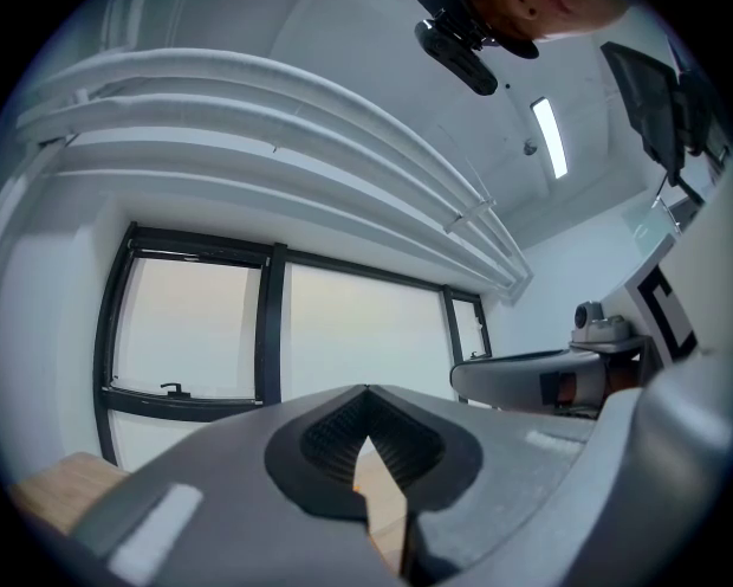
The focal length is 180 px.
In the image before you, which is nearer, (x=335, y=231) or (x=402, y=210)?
(x=335, y=231)

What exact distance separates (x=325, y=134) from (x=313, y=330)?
3.165 ft

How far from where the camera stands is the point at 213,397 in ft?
1.916

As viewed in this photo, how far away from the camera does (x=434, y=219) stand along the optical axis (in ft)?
3.648

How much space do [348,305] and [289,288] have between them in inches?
15.23

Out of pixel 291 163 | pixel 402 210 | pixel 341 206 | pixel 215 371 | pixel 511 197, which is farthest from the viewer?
pixel 511 197

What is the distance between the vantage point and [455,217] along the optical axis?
1109mm

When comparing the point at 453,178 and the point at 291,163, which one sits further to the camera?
the point at 453,178

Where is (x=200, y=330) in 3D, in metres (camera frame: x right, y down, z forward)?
(-0.772, 0.172, 0.640)

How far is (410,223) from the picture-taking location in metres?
1.199

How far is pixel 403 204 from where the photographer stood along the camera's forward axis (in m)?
1.061

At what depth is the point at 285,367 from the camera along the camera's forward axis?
82.9 cm

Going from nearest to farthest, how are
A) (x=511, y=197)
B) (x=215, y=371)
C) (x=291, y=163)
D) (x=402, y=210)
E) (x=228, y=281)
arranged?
1. (x=215, y=371)
2. (x=291, y=163)
3. (x=228, y=281)
4. (x=402, y=210)
5. (x=511, y=197)

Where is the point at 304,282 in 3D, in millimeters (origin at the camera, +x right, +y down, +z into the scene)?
(-374, -68, 1039)

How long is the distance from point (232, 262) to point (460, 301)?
2.176 m

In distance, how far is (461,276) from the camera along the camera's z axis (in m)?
1.593

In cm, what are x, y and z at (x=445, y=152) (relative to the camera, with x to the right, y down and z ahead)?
(92.1, -165.5, 168.0)

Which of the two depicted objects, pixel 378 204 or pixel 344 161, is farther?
pixel 378 204

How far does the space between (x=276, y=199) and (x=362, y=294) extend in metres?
0.789

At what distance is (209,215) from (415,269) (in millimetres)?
1360

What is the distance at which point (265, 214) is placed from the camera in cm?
71.3

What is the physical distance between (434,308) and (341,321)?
99.9 centimetres

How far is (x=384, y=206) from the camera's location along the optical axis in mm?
1036
